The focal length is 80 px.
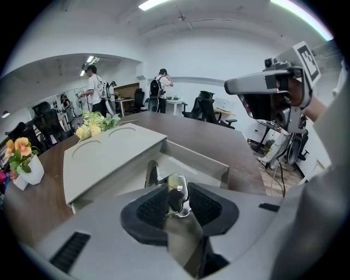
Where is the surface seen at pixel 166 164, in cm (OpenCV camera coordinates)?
(-2.6, 5.8, 19.9)

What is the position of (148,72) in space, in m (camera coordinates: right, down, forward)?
(-0.927, -2.324, 2.232)

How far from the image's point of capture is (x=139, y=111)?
2833 mm

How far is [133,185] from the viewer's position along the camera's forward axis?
137mm

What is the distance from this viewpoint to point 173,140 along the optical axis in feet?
1.01

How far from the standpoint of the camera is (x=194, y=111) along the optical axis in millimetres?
1827

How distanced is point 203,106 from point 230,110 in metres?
1.17

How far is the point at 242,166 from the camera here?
0.20 meters

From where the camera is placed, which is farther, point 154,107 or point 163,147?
point 154,107

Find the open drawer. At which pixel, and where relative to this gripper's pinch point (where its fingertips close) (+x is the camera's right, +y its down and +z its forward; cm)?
[196, 161], offset (3.8, -0.6, 7.5)

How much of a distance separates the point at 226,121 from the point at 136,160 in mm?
1562

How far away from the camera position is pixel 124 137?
19.4 cm

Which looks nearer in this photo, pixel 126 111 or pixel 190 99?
pixel 190 99

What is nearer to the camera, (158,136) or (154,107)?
(158,136)

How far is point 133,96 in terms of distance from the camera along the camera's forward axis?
3054 millimetres

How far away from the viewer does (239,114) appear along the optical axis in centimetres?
185.8

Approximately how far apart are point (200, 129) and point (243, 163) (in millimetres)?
266

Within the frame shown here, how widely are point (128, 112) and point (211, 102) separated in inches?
150.50
